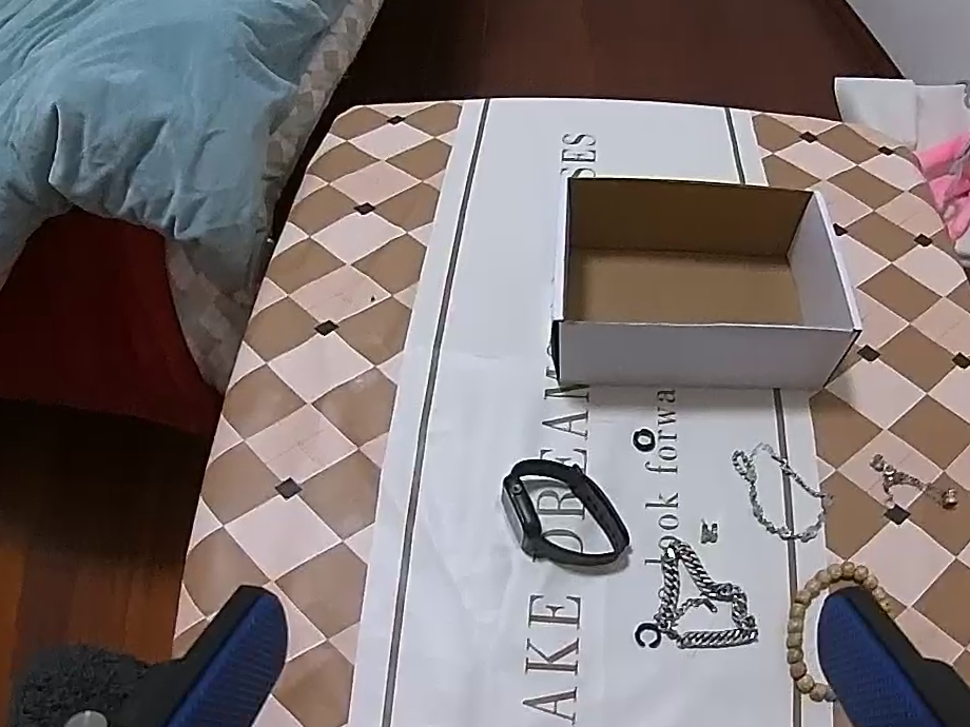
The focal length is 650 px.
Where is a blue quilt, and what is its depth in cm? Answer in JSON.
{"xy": [107, 44], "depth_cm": 39.8}
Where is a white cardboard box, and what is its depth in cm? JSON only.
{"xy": [680, 282], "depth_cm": 45.1}
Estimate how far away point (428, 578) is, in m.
0.356
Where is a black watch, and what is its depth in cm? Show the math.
Position in the image: (586, 492)
Edges: (519, 541), (603, 490)
Size in the image = √((603 - 519)² + (541 - 490)²) = 98 px
True size ≈ 5.6 cm
Distance from the camera = focal length × true size / size in the image = 650 × 5.6 / 98 = 37.1 cm
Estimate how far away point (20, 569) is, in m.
0.785
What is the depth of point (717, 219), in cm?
43.6
